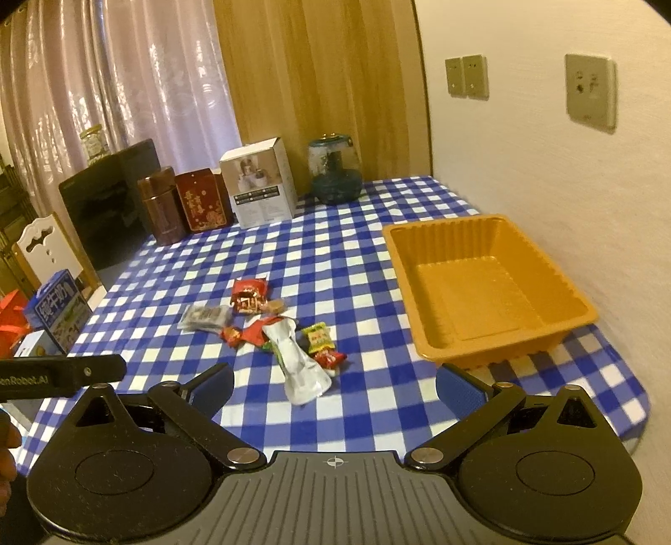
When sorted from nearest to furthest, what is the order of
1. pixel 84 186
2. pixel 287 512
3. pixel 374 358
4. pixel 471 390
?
pixel 287 512 < pixel 471 390 < pixel 374 358 < pixel 84 186

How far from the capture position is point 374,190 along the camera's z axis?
791 mm

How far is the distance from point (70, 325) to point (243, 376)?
0.900m

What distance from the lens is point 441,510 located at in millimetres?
41

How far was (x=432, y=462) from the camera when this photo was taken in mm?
55

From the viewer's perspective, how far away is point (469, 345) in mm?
266

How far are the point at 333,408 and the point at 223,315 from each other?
0.235 metres

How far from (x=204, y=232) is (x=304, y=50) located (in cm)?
54.4

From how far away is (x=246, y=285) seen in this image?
1.619ft

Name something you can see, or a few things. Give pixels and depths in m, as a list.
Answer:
- grey packet [205,316]: 0.448 m
- empty orange tray [557,294]: 0.316 m
- silver packet [300,364]: 0.337 m

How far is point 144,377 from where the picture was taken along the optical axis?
38.1 centimetres

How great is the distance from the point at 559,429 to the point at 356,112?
83.6 cm

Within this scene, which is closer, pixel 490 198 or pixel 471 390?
pixel 471 390

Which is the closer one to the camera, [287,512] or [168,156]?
[287,512]

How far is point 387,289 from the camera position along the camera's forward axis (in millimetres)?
458

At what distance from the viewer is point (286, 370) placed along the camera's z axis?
1.105 ft

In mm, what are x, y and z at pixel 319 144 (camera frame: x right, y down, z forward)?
(-33, -335, 671)

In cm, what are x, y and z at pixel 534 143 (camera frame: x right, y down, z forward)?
(30.9, -22.5, 37.1)
